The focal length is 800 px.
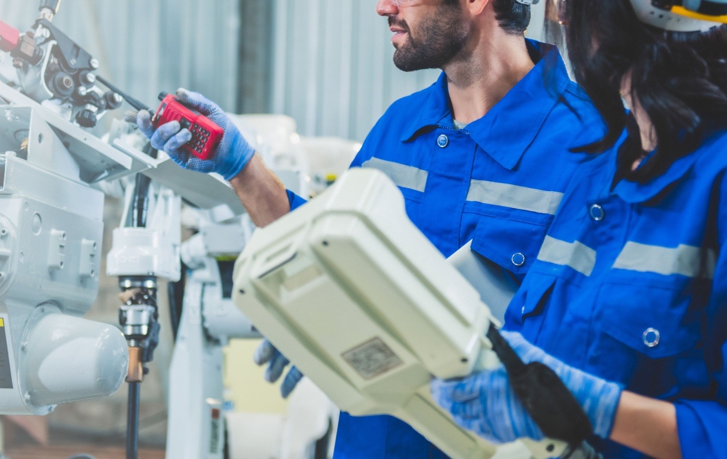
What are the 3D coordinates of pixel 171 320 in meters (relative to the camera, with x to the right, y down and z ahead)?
(-0.68, 0.32, 2.83)

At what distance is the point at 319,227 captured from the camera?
33.4 inches

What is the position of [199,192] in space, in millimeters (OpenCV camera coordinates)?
(-425, -96, 2070)

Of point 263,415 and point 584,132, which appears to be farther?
point 263,415

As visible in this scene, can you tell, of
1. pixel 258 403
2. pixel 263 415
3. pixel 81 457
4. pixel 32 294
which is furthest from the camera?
pixel 258 403

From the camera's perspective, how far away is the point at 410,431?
147 cm

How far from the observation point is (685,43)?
1013 millimetres

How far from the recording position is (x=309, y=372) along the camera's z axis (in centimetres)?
98

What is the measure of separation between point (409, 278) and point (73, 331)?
90cm

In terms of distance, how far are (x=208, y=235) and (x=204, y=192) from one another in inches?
21.7

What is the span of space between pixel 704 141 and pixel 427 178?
0.73m

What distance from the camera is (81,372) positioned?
1.49 metres

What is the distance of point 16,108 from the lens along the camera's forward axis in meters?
1.54

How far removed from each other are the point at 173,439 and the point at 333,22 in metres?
4.79

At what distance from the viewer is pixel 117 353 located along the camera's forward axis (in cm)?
158

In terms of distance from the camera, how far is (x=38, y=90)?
1.68 meters

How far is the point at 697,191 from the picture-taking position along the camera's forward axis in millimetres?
932

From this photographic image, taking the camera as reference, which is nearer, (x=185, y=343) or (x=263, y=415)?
(x=185, y=343)

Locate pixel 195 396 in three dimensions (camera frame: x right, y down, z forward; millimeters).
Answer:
(-559, 557, 2674)

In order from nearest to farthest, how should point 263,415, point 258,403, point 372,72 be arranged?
point 263,415
point 258,403
point 372,72

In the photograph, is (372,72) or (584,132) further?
(372,72)

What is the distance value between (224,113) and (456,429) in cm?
99

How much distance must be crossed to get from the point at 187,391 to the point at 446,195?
57.1 inches
